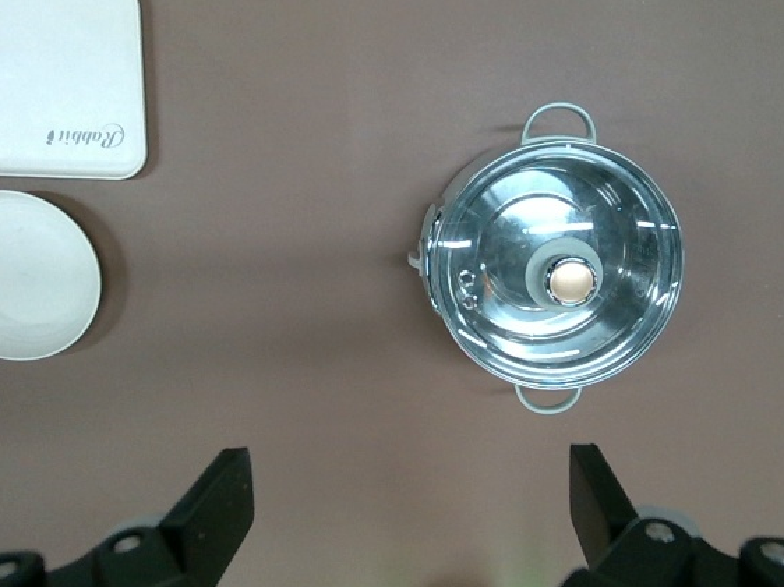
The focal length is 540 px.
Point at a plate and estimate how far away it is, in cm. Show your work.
Location: (32, 278)
Edges: (50, 202), (50, 356)
Span in pixels = 356 - 202 = 154 px
Actual span ≈ 18.0 cm
Distance from the camera = focal length * actual span / span in pixels = 540 * 18.0 / 154 = 63.1 cm
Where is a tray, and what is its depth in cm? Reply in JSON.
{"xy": [60, 67], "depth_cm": 59.7}
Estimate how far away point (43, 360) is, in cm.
65.2
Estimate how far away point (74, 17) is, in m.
0.588
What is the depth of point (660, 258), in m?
0.534
